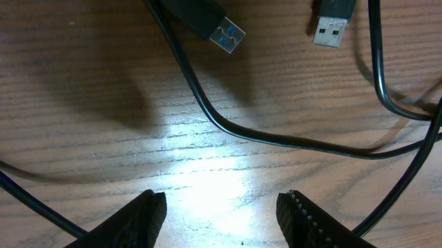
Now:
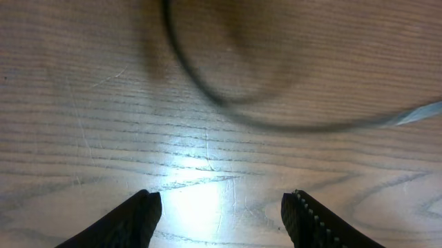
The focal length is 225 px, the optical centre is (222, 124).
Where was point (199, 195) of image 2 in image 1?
hidden
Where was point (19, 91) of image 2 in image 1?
out of view
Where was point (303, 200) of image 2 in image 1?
on the gripper
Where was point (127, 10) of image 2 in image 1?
out of view
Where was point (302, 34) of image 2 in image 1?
out of view
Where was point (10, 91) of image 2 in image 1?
out of view
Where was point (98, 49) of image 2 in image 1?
out of view
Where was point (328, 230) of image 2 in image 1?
on the gripper
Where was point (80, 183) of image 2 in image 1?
out of view
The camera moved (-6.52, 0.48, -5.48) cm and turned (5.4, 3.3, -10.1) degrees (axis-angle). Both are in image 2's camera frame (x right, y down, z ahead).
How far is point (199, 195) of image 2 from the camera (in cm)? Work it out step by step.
Same point in image 1: hidden, so can't triangulate
Depth: about 18.4 cm
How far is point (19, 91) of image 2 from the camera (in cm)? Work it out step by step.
Same point in image 1: out of view, so can't triangulate
Depth: about 13.5 cm
